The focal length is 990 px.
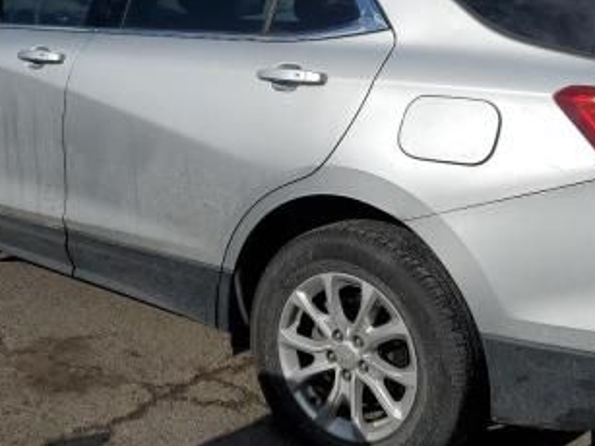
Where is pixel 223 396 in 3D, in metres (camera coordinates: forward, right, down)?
(3.63, -0.27, 0.62)

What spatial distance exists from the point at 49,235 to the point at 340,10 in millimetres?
1516

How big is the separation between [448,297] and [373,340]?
0.99 feet

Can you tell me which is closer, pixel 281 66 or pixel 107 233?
pixel 281 66

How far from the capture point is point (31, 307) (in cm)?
438

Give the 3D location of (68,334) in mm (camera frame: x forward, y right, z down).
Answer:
(4116, -940, 456)

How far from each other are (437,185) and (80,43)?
1614mm

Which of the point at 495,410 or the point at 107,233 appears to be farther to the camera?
the point at 107,233

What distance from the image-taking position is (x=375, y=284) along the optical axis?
2.89m

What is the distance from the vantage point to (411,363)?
2898 millimetres

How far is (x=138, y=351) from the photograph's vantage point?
398 centimetres

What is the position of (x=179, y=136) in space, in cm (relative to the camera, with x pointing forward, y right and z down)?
(328, -39, -29)

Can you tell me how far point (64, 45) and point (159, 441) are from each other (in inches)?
58.6

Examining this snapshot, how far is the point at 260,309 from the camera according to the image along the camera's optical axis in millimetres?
3211

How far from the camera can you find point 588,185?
251 cm

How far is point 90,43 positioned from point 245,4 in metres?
0.67

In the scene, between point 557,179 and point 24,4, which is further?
point 24,4

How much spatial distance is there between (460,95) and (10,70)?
1942 millimetres

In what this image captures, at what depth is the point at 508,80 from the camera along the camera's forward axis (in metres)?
2.64

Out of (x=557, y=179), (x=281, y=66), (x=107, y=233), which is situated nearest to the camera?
(x=557, y=179)

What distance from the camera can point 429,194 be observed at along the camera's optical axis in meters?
2.71

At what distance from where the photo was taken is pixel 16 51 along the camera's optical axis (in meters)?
3.83

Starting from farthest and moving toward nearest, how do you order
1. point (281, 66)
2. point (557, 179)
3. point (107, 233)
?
point (107, 233), point (281, 66), point (557, 179)
